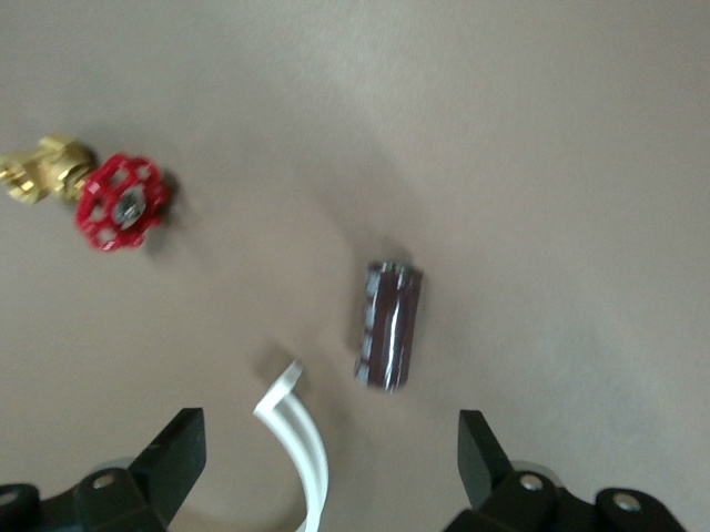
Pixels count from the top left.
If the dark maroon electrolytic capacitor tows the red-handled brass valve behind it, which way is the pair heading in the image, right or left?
Right.

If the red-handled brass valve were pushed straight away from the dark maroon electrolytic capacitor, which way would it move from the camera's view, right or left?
Left.

